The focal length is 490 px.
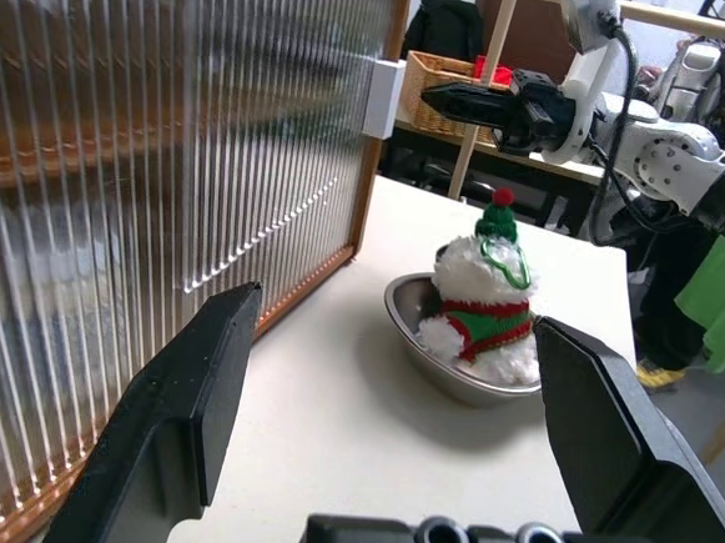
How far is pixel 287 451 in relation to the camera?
28.5 cm

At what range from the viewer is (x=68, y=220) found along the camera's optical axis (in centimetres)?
16.7

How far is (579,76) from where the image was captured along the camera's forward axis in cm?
36.2

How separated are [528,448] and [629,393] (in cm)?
26.6

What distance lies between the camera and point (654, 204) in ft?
1.339

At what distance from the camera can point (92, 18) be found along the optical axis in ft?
0.487

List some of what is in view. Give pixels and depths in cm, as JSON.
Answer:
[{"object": "toy", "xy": [482, 295], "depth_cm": 33.3}]

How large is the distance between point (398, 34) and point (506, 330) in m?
0.226

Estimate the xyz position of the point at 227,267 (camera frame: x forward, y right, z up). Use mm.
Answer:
(270, -74, 2)

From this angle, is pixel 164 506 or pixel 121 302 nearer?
pixel 164 506

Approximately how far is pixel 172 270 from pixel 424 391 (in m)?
0.197

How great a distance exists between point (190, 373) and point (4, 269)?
4.64 inches

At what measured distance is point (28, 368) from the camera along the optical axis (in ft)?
0.573

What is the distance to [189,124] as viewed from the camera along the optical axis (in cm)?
20.2

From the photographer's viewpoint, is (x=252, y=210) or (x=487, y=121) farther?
(x=487, y=121)

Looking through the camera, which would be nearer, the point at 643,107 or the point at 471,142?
the point at 643,107

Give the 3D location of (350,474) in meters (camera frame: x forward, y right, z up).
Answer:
(0.277, -0.007, -0.116)

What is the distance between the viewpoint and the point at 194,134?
0.680 feet
